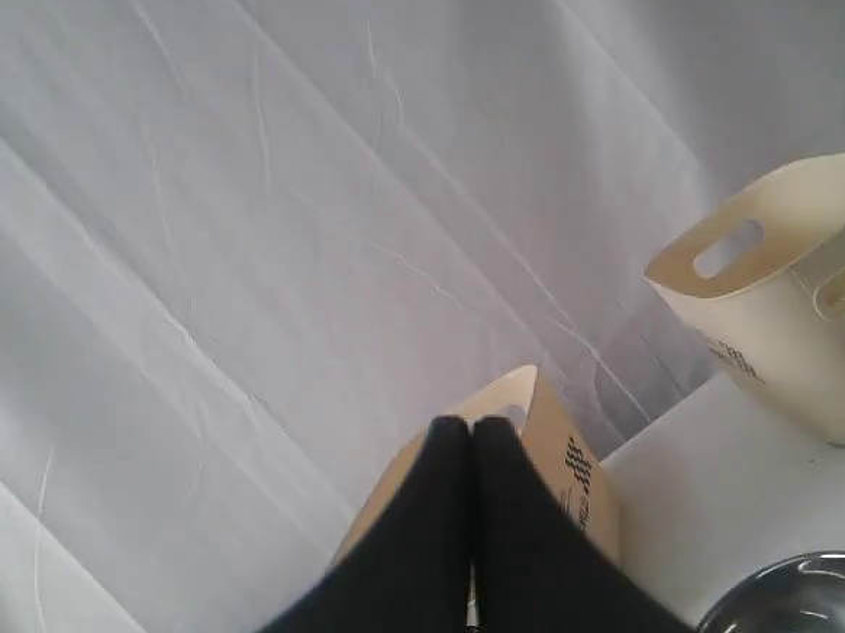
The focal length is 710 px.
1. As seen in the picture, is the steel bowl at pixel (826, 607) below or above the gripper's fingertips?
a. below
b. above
a. below
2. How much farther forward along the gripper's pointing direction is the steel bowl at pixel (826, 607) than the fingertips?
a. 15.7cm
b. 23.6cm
a. 15.7cm
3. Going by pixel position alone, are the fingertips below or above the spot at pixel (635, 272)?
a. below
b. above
a. below
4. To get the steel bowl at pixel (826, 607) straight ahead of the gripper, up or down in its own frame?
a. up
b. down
b. down
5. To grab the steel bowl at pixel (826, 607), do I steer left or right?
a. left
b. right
b. right
